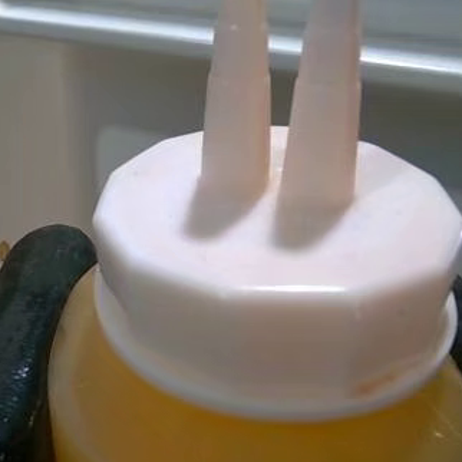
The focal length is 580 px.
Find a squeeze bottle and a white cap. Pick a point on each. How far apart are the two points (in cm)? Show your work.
Squeeze bottle: pixel (267, 421), depth: about 5.4 cm
White cap: pixel (277, 260), depth: about 5.6 cm
Offset across the image: about 1.5 cm
Depth offset = 5.6 - 5.4 = 0.2 cm
Straight-line distance = sqrt(offset across the image^2 + depth offset^2) = sqrt(1.5^2 + 0.2^2) = 1.5 cm
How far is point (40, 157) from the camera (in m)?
0.361
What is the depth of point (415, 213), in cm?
6.1
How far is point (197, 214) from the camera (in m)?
0.061
